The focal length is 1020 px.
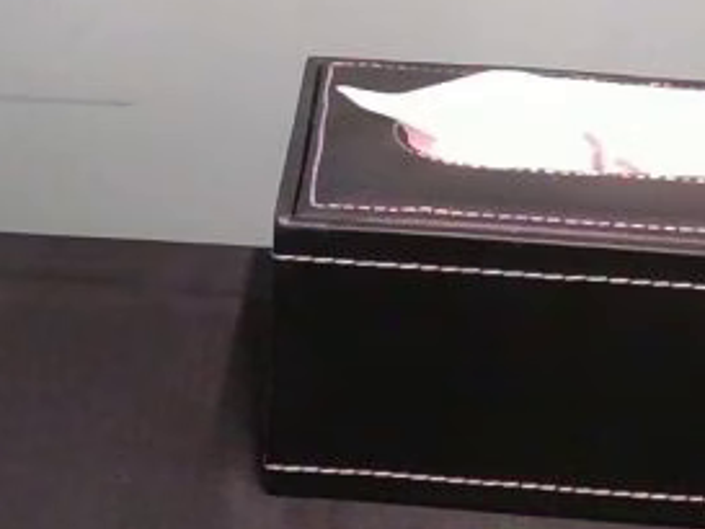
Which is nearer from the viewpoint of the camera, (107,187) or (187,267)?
(187,267)

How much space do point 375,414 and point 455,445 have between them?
26 mm

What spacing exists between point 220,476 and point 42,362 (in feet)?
0.285

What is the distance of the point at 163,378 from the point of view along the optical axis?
0.356m

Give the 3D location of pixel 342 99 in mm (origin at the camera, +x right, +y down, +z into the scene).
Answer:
(-4, -53, 331)

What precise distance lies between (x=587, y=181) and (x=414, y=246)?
0.201 feet

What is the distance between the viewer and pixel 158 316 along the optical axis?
1.274ft

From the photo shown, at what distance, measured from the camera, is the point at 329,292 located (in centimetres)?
27.1

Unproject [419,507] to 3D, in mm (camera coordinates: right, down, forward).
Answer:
(20, 74, 311)

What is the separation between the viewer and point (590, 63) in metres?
0.657

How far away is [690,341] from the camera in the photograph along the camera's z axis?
0.275m

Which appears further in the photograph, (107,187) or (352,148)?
(107,187)

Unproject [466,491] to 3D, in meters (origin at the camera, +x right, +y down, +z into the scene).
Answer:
(0.034, 0.069, 0.306)

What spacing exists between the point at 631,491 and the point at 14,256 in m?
0.260

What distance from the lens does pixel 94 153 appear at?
699 mm

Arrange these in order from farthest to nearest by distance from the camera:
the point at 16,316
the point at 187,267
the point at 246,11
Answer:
the point at 246,11 > the point at 187,267 > the point at 16,316

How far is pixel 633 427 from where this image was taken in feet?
0.957

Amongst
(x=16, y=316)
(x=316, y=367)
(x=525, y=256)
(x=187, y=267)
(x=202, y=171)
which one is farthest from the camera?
(x=202, y=171)

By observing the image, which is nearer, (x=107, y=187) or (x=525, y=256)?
(x=525, y=256)

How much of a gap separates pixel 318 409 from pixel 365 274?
4.8 centimetres

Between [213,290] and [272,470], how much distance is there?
0.117 m

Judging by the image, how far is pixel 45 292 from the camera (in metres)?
0.397

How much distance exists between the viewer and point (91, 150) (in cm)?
69.8
